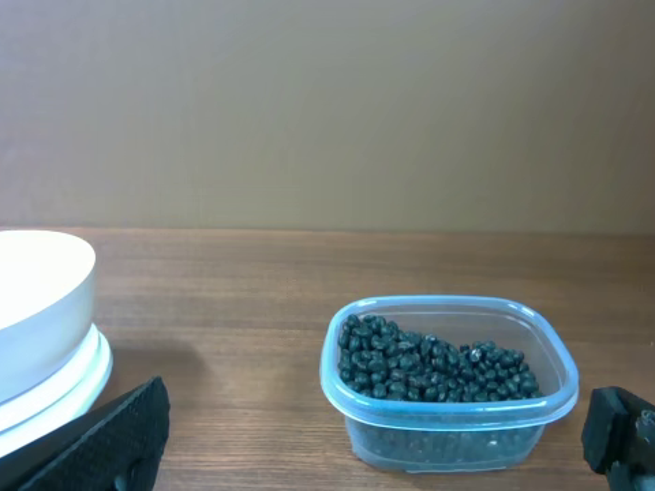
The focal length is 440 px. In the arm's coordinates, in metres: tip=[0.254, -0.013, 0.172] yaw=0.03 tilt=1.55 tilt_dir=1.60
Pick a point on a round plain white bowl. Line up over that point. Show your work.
Round plain white bowl: at (23, 270)
Going straight down, the gripper lands: below the image
Error right in the image ≈ -0.291 m
Error up in the image ≈ 0.241 m
Image right, in the arm's axes = (cos(yaw), sin(yaw)) = (cos(0.03), sin(0.03)) = (1.000, 0.030)
Image up, in the arm's axes = (-sin(yaw), cos(yaw)) = (-0.030, 1.000)
Move = error right * image right + error up * image up = -0.291 * (1.000, 0.030) + 0.241 * (-0.030, 1.000) = (-0.298, 0.232) m
Target = tip + move = (0.254, -0.013) + (-0.298, 0.232) = (-0.044, 0.219) m
Length of the move = sqrt((-0.298)^2 + 0.232^2) = 0.378 m
Already lined up (within 0.02 m)? 0.378 >= 0.02, so no
